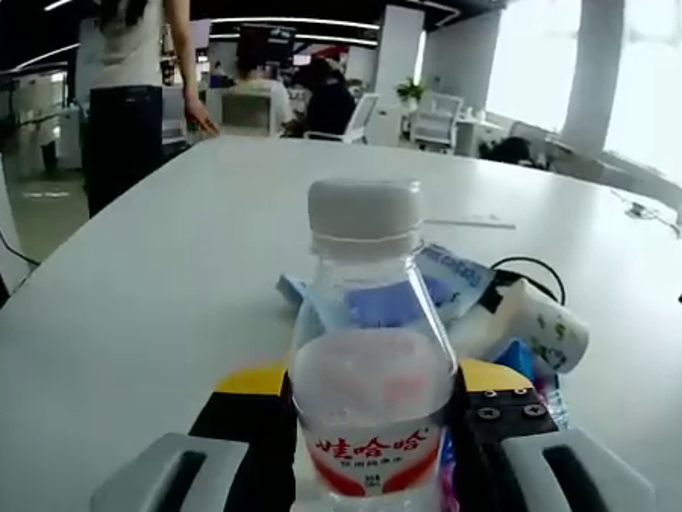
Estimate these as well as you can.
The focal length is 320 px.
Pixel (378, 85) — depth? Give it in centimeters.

It's 507.3 cm away.

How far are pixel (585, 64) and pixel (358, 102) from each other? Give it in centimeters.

About 230.1 cm.

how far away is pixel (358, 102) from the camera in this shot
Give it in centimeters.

204.4 cm.

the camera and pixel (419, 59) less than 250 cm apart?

No.

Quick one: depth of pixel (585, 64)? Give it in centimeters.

Roughly 195.9 cm.

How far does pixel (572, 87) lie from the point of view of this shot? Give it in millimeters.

Its depth is about 2215 mm.

